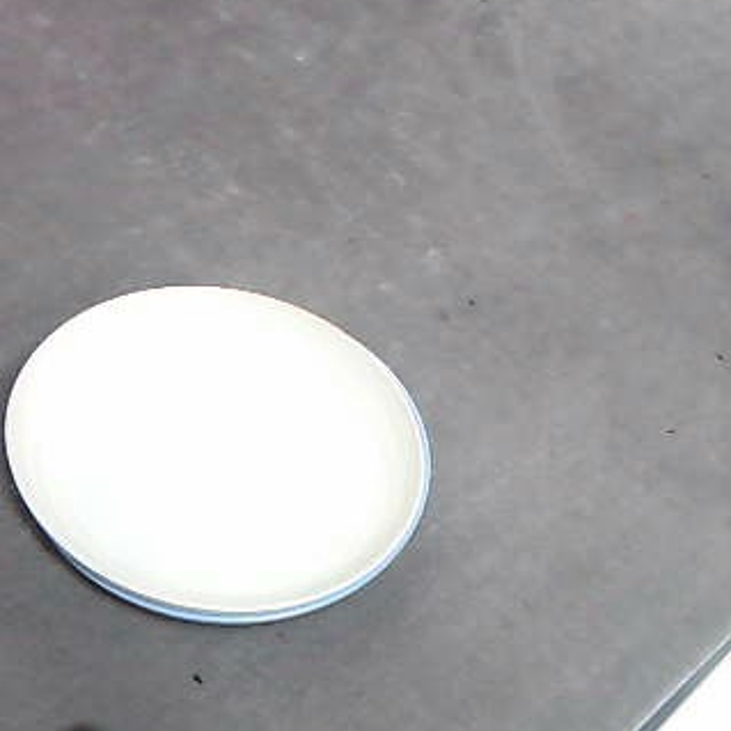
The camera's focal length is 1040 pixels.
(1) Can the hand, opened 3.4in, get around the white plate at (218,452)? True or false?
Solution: false
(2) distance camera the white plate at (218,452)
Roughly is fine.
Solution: 54cm
